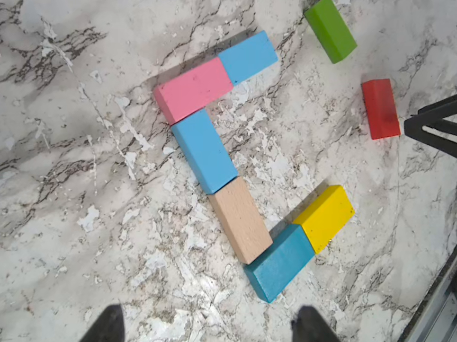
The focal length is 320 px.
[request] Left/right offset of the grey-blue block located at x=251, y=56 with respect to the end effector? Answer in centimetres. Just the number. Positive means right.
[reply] 4.0
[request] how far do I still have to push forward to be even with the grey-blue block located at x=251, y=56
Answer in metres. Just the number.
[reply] 0.218
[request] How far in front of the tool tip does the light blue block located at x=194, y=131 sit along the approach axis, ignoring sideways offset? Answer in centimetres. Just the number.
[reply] 16.1
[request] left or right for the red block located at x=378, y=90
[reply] right
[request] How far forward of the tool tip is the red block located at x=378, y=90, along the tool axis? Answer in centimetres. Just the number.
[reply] 26.5
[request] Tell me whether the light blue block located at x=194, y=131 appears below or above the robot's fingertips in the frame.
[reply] above
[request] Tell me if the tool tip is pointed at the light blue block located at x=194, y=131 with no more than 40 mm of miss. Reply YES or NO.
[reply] YES
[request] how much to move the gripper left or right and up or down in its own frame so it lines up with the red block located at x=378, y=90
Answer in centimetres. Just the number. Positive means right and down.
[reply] [18.4, 2.4]
